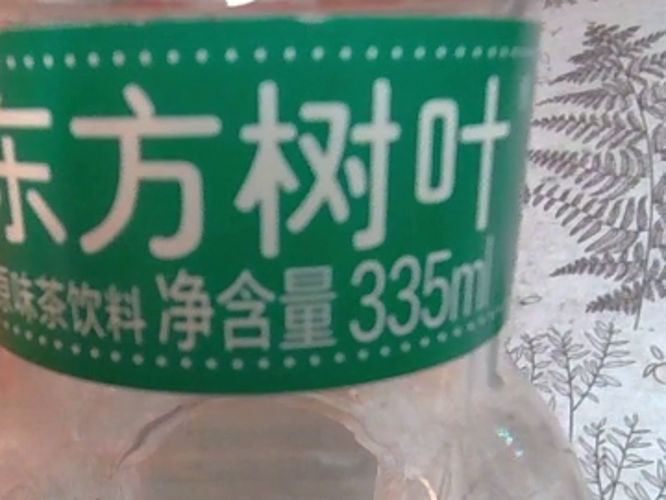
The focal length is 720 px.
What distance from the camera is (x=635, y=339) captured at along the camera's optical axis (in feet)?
0.766

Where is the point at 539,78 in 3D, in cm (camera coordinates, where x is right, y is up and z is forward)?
(8.7, 7.2, 33.0)

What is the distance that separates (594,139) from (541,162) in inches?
0.82

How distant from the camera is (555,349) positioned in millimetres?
240

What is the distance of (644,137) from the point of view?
0.943ft

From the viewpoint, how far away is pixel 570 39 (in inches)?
13.42

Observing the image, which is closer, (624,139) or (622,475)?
(622,475)

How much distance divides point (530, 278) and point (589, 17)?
0.147 meters

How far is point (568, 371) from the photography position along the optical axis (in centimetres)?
23.4

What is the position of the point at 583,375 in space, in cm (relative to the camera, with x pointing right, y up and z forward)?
(7.7, -3.9, 23.1)

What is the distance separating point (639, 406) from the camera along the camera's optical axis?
0.219 m

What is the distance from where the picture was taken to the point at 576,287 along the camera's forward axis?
25.4 cm

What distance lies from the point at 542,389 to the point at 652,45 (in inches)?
6.51

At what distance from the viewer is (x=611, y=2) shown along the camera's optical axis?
13.68 inches

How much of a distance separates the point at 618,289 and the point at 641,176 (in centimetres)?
5.1

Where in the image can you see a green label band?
(237, 195)
